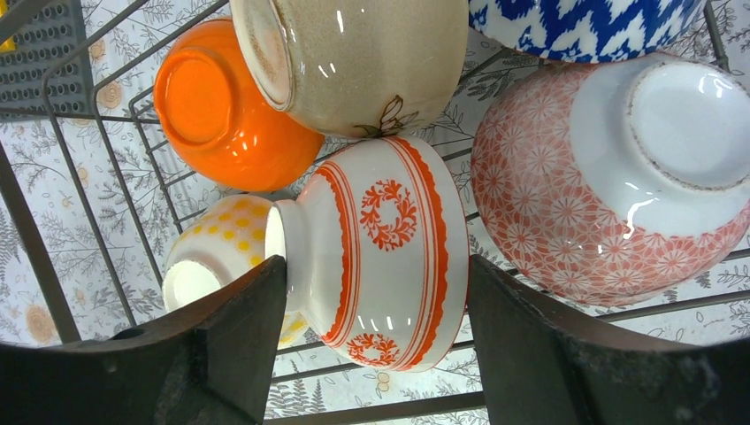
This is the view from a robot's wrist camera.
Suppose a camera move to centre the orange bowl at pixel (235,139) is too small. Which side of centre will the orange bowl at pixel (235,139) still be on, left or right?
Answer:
left
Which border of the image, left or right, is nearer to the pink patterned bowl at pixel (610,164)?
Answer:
right
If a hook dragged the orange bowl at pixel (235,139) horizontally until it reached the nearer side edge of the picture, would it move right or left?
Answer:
left
